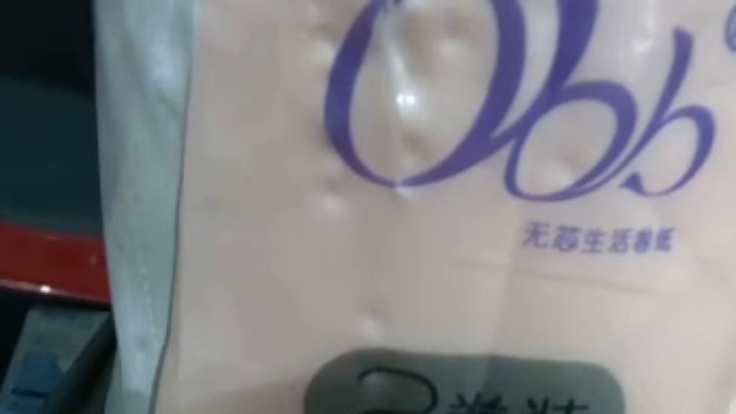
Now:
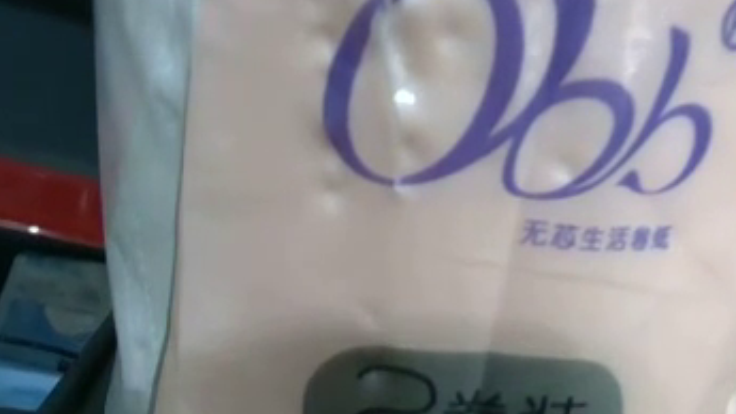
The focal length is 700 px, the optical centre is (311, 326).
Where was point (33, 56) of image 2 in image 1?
[36, 125]
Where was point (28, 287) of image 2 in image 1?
[41, 339]
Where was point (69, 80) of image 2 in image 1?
[71, 145]
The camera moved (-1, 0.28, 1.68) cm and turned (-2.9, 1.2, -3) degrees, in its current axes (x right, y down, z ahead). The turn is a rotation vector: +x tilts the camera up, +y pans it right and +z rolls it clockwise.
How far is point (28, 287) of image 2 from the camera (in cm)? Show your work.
Same point in image 1: (41, 339)
Lens distortion: small
Corrected for the turn = (41, 339) rotated by (2.9, -1.2, 3) degrees = (24, 289)
Disparity in x = 24 - 28 = -4 px, too small to triangulate
Estimated depth ~ 75.5 cm
